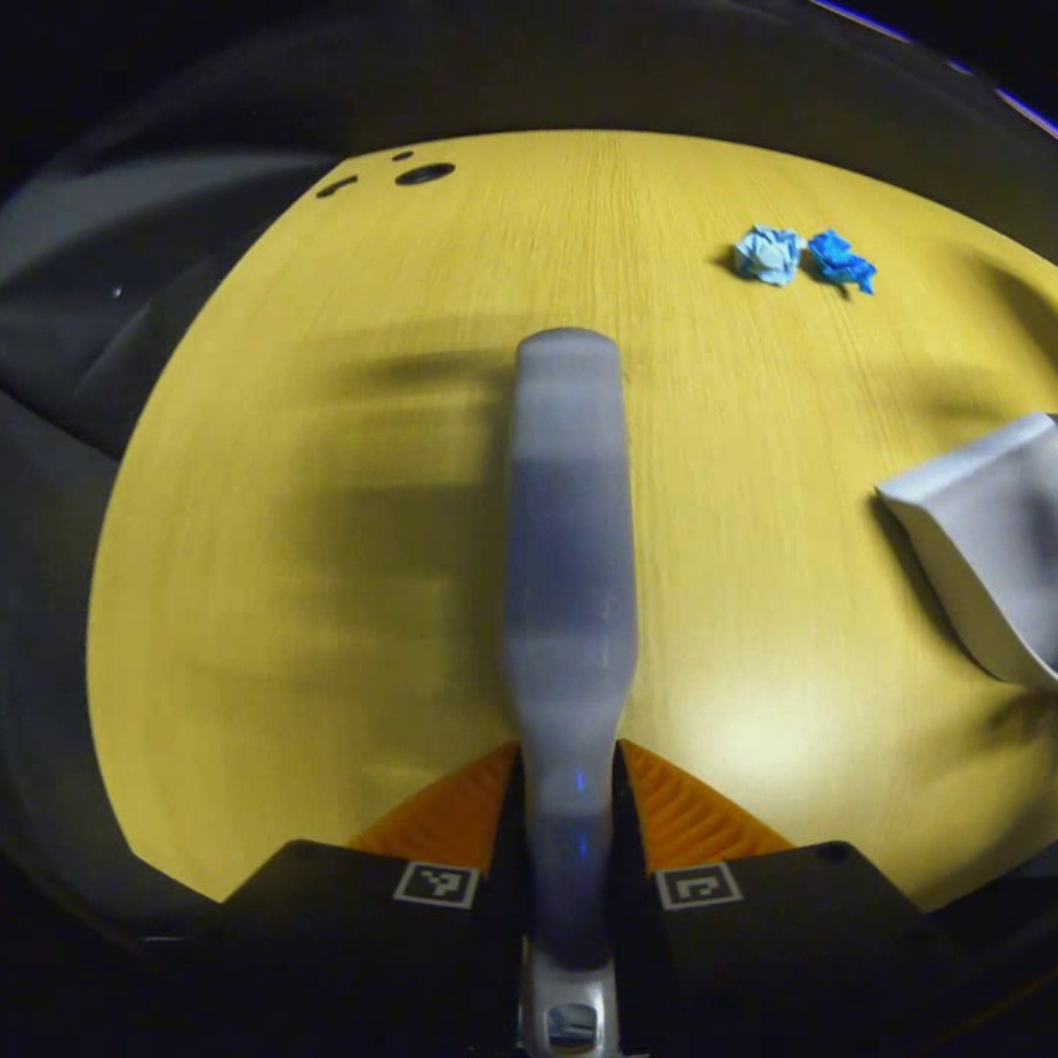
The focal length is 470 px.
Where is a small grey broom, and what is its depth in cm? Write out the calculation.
Pixel: (566, 544)
Opposite edges: (509, 693), (628, 693)
Span in pixels = 628 - 509 = 119 px
True span ~ 3.1 cm
Distance from the camera = focal length * true span / span in pixels = 470 * 3.1 / 119 = 12.2 cm
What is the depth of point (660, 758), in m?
0.124
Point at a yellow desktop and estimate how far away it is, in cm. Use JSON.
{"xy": [307, 529], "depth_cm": 17.4}
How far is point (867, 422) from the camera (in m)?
0.191
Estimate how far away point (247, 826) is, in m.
0.134
